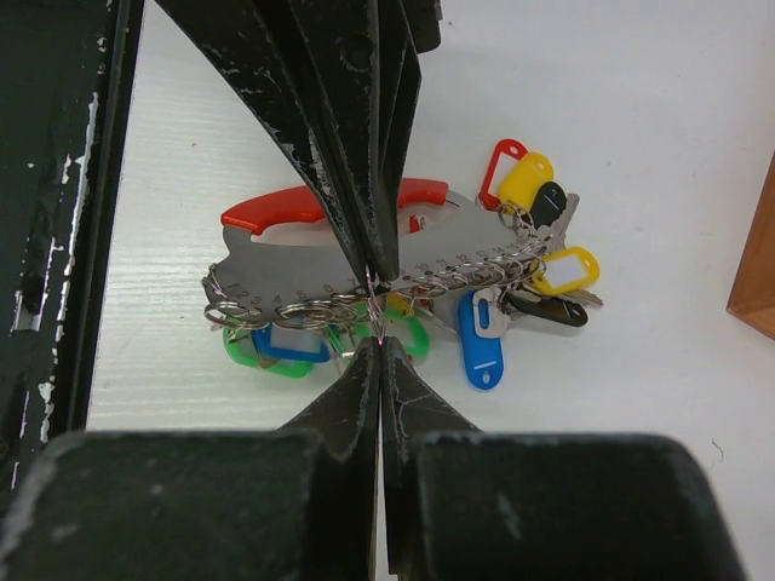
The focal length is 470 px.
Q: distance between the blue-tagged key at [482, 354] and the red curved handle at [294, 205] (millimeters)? 110
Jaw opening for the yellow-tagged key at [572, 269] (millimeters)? 22
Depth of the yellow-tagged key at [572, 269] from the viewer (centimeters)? 24.9
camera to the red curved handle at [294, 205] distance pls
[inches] 8.3
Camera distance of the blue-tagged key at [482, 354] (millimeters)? 223
